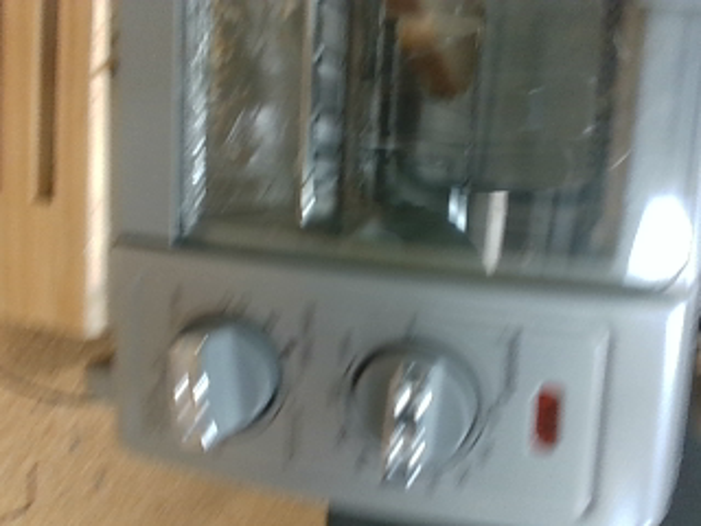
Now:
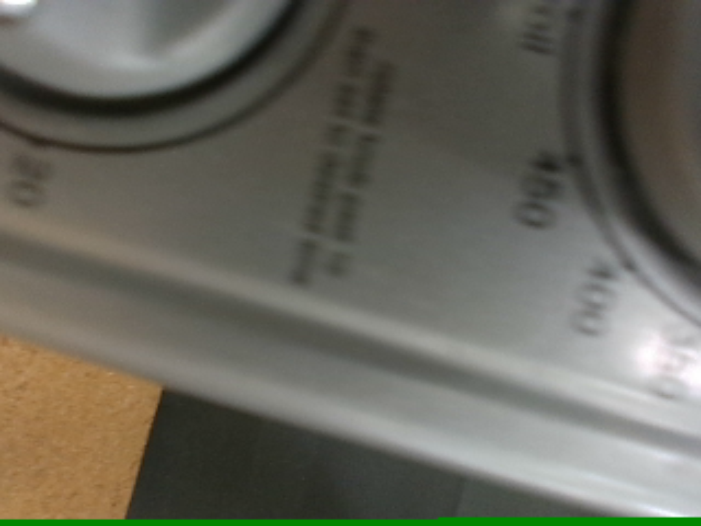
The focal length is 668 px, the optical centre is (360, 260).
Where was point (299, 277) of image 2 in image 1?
[282, 470]
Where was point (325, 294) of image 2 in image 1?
[289, 473]
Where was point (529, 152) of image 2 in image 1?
[331, 433]
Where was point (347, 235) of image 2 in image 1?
[291, 458]
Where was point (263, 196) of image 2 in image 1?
[270, 450]
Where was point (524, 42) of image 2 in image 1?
[324, 405]
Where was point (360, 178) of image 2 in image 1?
[291, 443]
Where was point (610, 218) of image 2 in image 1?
[355, 447]
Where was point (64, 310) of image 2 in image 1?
[230, 482]
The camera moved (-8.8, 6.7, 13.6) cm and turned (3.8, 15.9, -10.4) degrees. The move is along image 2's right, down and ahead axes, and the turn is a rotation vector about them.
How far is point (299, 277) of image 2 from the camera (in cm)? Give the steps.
In image 1: (282, 470)
Lens distortion: small
Corrected for the turn = (282, 470) rotated by (-3.8, -15.9, 10.4) degrees = (32, 502)
Disparity in x = 32 - 299 = -267 px
Pixels from centre = 32 - 360 = -328 px
Depth = (focal length * move right - pixels from centre * move ahead) / disparity = (668 * (-8.8) - (-328) * 13.6) / (-267) = (-5878.4 - (-4460.8)) / (-267) = -1417.6 / (-267) = 5.3 cm
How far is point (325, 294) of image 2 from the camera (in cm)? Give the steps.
In image 1: (289, 473)
Lens distortion: small
Corrected for the turn = (289, 473) rotated by (-3.8, -15.9, 10.4) degrees = (40, 507)
Disparity in x = 40 - 325 = -285 px
Pixels from centre = 40 - 360 = -320 px
Depth = (focal length * move right - pixels from centre * move ahead) / disparity = (668 * (-8.8) - (-320) * 13.6) / (-285) = (-5878.4 - (-4352)) / (-285) = -1526.4 / (-285) = 5.4 cm
